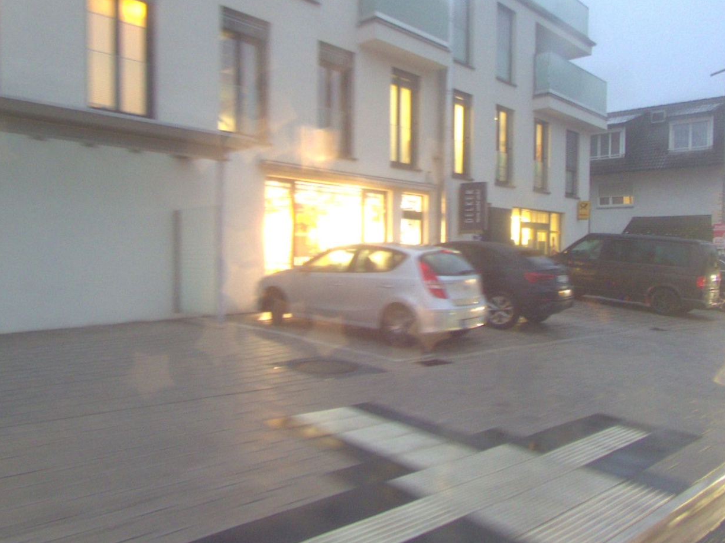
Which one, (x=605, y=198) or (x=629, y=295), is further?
(x=605, y=198)

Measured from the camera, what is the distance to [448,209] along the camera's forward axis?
15789mm

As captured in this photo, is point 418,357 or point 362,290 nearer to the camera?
point 418,357

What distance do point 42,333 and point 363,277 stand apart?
4.92 metres

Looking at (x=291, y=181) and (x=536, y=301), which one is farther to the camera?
(x=291, y=181)

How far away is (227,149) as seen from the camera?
9.62 meters

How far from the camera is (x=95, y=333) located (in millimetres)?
8642

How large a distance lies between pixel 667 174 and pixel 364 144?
23744mm

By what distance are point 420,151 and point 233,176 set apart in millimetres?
6056

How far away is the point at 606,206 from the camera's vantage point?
33.4 m

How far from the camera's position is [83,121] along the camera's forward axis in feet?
25.3

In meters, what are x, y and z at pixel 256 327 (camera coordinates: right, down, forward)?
(-1.74, 0.89, 9.54)

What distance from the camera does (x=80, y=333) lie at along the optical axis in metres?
8.87

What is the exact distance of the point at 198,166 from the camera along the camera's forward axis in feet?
35.8

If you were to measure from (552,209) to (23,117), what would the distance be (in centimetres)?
1807

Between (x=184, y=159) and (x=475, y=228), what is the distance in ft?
29.2

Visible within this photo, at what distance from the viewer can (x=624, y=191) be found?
3288 cm

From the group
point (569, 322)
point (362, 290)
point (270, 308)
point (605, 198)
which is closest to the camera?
point (362, 290)

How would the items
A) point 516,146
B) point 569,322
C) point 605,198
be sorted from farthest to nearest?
point 605,198 > point 516,146 > point 569,322

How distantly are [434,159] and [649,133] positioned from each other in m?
23.1

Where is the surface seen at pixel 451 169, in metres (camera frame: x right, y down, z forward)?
(2.50, -2.77, 16.66)

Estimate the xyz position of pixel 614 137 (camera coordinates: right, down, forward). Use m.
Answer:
(14.09, -7.23, 33.17)

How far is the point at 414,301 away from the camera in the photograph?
8.26m
